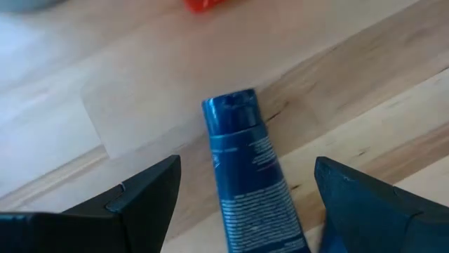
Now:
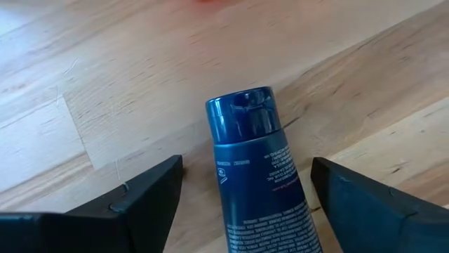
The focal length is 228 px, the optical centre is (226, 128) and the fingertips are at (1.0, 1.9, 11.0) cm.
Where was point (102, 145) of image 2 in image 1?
[116, 138]
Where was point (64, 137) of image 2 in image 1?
[84, 133]
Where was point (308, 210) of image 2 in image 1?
[286, 187]
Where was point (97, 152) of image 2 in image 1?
[112, 145]
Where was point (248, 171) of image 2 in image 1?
[236, 156]
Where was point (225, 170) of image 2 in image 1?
[218, 156]
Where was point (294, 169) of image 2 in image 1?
[274, 154]
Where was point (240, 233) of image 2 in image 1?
[231, 206]
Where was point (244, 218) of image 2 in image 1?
[235, 194]
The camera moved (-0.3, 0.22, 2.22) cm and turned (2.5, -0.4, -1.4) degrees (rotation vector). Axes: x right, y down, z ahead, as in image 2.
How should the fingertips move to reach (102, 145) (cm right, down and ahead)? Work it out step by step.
Match in image 1: (116, 138)
Lens distortion: small
With the camera's turn undone = (116, 138) rotated by (-2.5, 0.4, 1.4) degrees = (117, 145)
Disparity in x = 117 - 102 = 15 px
Pixels from centre = 117 - 226 = -109 px
Depth = (focal length × move right - pixels from centre × move ahead) / disparity = (228 × (-0.3) - (-109) × 2.22) / 15 = (-68.4 - (-241.98)) / 15 = 173.58 / 15 = 11.6 cm
Right of the camera = (x - centre x) × depth / focal length = (102 - 226) × 11.6 / 228 = -6.3 cm
Down from the camera = (y - centre y) × depth / focal length = (145 - 128) × 11.6 / 228 = 0.9 cm
From the fingertips = (right, down, depth) - fingertips = (-6.3, 0.9, 11.6) - (1.0, 1.9, 11.0) = (-7.3, -1.0, 0.6) cm
Would closing now pinch that exact spot? no
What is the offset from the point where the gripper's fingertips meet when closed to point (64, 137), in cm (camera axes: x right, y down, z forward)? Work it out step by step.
Match in image 1: (84, 133)
Lens distortion: small
With the camera's turn undone = (84, 133) rotated by (-2.5, 0.4, 1.4) degrees = (86, 139)
Disparity in x = 86 - 64 = 22 px
Pixels from centre = 86 - 226 = -140 px
Depth = (focal length × move right - pixels from centre × move ahead) / disparity = (228 × (-0.3) - (-140) × 2.22) / 22 = (-68.4 - (-310.8)) / 22 = 242.4 / 22 = 11.0 cm
Right of the camera = (x - centre x) × depth / focal length = (64 - 226) × 11.0 / 228 = -7.8 cm
Down from the camera = (y - centre y) × depth / focal length = (137 - 128) × 11.0 / 228 = 0.4 cm
From the fingertips = (right, down, depth) - fingertips = (-7.8, 0.4, 11.0) - (1.0, 1.9, 11.0) = (-8.8, -1.5, 0.0) cm
Would closing now pinch that exact spot? no
